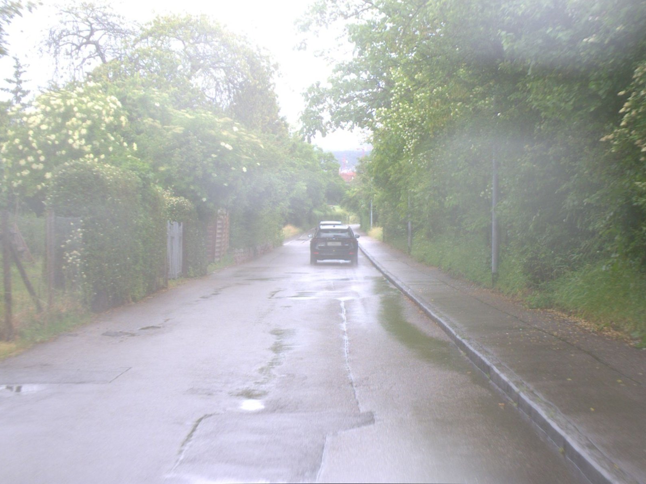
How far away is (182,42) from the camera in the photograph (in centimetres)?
5159

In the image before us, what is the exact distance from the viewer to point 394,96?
30.9 meters

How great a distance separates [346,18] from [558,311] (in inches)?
628

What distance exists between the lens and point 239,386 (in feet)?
41.0

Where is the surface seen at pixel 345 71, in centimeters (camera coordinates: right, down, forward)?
(56, -433, 3527)

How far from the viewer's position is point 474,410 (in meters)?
10.9

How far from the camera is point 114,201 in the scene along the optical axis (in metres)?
21.8

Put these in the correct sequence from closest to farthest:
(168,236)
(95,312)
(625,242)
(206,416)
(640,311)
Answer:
(206,416) < (640,311) < (625,242) < (95,312) < (168,236)

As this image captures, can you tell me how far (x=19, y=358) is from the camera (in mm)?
14818

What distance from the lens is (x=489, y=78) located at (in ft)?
77.0

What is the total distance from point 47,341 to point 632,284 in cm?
703

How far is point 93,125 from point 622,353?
25572 mm

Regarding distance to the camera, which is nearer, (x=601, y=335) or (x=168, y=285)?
(x=601, y=335)

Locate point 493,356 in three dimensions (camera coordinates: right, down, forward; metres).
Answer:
(1.71, 1.14, 13.86)

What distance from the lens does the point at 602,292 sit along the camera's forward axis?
1618 centimetres

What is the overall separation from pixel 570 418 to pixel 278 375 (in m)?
4.42

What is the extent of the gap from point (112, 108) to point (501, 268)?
44.2 feet

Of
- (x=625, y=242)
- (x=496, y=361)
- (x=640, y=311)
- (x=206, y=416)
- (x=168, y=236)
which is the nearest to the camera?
(x=206, y=416)

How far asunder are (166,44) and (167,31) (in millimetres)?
1996

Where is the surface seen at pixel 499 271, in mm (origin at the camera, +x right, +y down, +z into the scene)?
(3625, 603, 28433)

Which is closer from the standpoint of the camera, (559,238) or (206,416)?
(206,416)

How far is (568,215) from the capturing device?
20.9m

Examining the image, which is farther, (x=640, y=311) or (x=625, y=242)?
(x=625, y=242)
